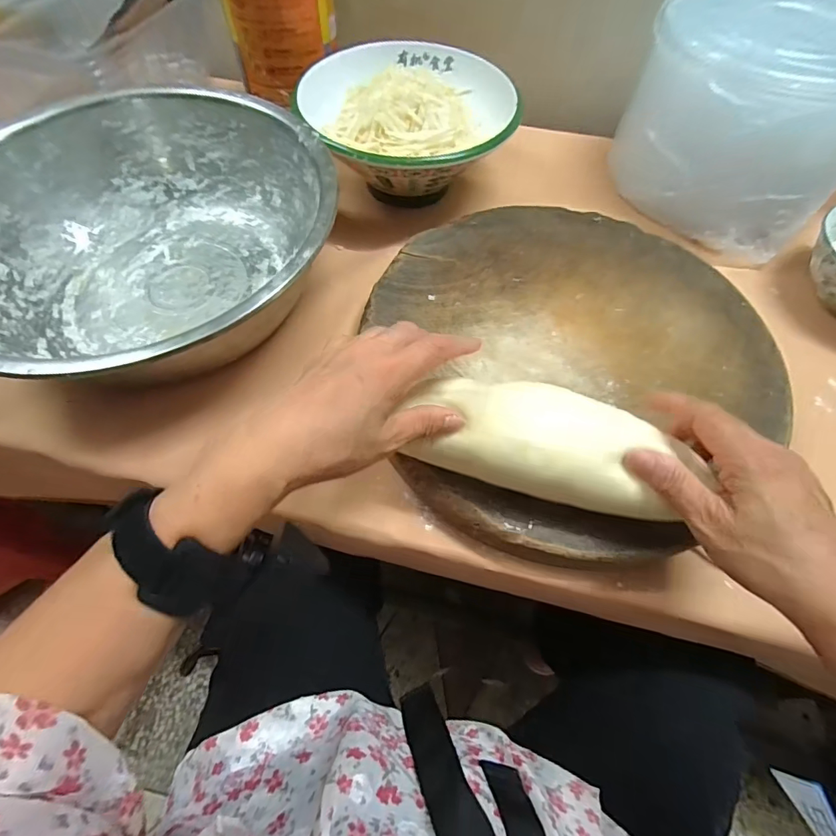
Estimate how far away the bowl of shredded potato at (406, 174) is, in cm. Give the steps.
Edges: (322, 58), (442, 196)
True size ≈ 20.6 cm
Apparent size = √((442 - 322)² + (196 - 58)²) = 183 px
Focal length ≈ 440 px
Depth = focal length × true size / apparent size = 440 × 20.6 / 183 = 49.5 cm
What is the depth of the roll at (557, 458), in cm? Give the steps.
Edges: (400, 450), (680, 519)
True size ≈ 18.2 cm
Apparent size = √((680 - 400)² + (519 - 450)²) = 288 px
Depth = focal length × true size / apparent size = 440 × 18.2 / 288 = 27.8 cm
